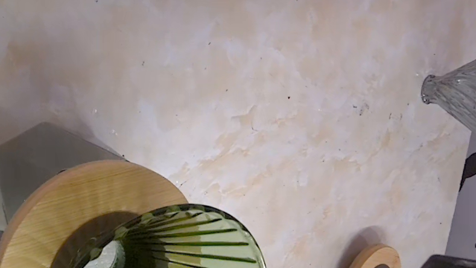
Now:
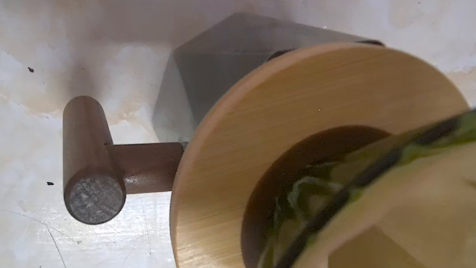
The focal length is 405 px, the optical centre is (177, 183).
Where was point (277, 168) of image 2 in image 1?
[65, 248]
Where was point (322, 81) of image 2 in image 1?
[90, 191]
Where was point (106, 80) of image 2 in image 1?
out of view
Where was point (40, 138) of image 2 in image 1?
out of view
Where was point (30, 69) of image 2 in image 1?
out of view
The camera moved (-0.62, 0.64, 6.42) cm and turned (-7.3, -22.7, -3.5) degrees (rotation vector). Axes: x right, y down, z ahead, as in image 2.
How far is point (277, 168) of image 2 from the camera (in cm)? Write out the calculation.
Same point in image 1: (65, 248)
Lens distortion: small
Without the rotation = (65, 248) rotated by (7.3, 22.7, 3.5) degrees = (227, 192)
Parallax in x = 227 - 277 = -50 px
Pixels from centre = 227 - 177 = 50 px
Depth = (focal length · move right - pixels from centre · move ahead) / parallax = (405 · (-0.62) - 50 · 6.42) / (-50) = (-251.1 - 321) / (-50) = -572.1 / (-50) = 11.4 cm
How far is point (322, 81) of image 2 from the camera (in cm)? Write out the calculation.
Same point in image 1: (90, 191)
Lens distortion: small, but non-square pixels can throw off triangulation
Estimated depth ≈ 10.9 cm
